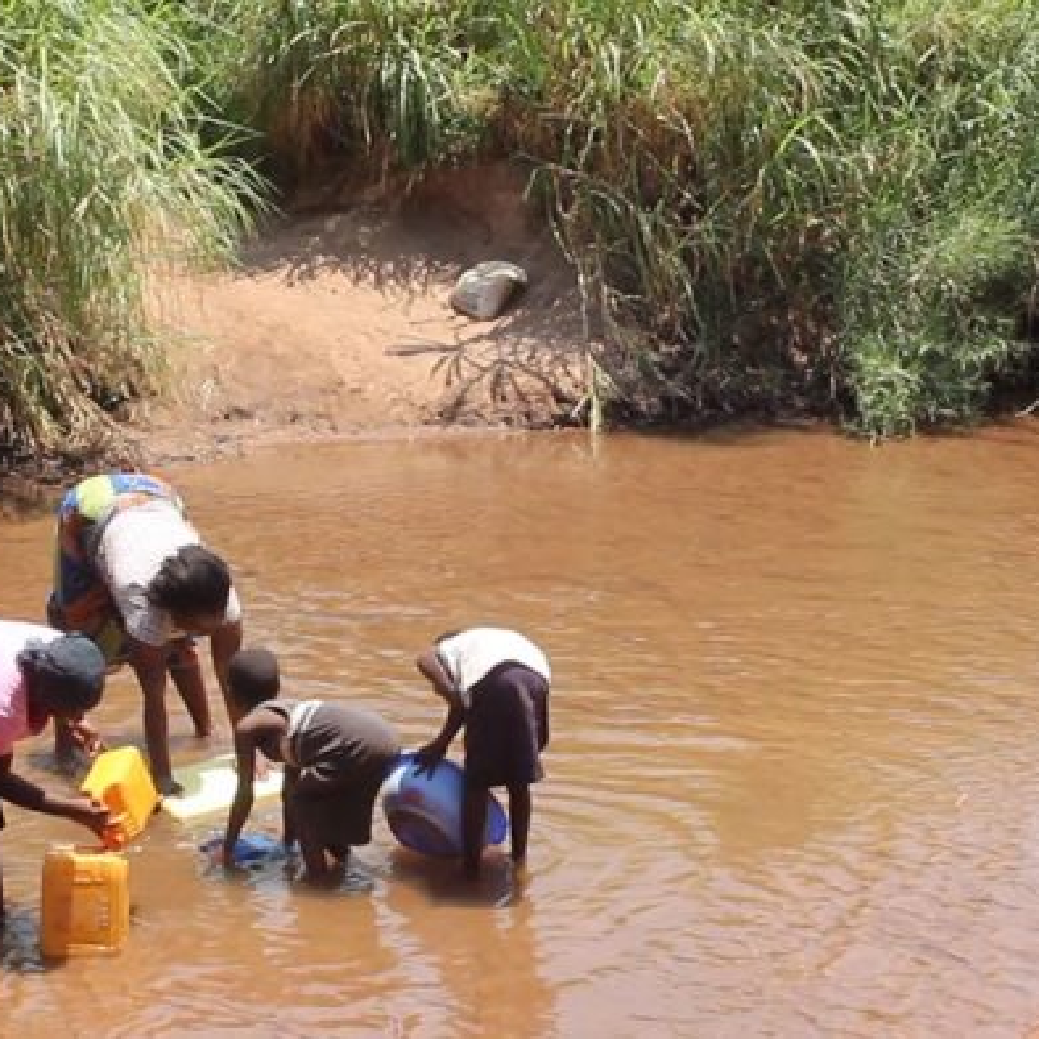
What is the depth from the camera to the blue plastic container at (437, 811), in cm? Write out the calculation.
Edges: (380, 806), (505, 807)
Actual size across the view: about 31.9 cm
Size in pixels = sqrt((505 - 380)^2 + (807 - 806)^2) = 125 px
Focal length: about 2260 px
Distance = focal length * actual size / size in pixels = 2260 * 31.9 / 125 = 576.8 cm
